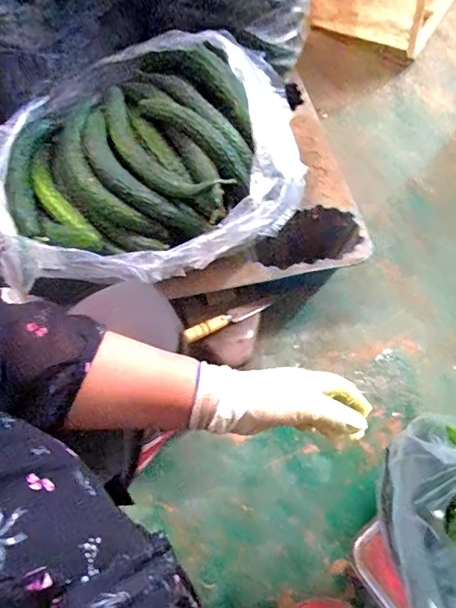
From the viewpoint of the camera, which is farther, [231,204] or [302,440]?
[302,440]

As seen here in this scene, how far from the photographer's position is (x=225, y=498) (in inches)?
30.76

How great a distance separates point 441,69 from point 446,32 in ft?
0.650

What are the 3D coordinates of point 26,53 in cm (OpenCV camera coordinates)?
(-40.8, -50.5, 94.0)

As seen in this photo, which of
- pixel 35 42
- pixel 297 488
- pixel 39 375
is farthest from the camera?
pixel 35 42

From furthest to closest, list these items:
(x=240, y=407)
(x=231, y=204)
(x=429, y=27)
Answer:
1. (x=429, y=27)
2. (x=231, y=204)
3. (x=240, y=407)

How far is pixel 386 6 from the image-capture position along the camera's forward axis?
4.301 feet

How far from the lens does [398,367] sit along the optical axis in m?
0.908

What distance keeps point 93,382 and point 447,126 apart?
1298 mm

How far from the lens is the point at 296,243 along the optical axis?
0.960 metres

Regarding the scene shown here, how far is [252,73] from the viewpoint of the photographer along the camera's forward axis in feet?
2.622

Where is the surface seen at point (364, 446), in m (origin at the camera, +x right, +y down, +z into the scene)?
(0.249, 0.261, 0.826)

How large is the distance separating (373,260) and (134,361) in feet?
2.567

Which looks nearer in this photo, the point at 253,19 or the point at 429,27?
the point at 253,19

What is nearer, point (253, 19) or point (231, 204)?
point (231, 204)

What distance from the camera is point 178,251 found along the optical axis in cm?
68.5

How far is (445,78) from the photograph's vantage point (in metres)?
1.382

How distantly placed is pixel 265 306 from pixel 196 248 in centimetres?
25.6

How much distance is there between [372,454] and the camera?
0.824 metres

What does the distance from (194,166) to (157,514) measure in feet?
1.885

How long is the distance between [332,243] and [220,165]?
0.360m

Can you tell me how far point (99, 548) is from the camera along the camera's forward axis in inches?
8.28

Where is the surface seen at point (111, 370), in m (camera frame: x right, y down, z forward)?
(-0.091, 0.052, 0.356)
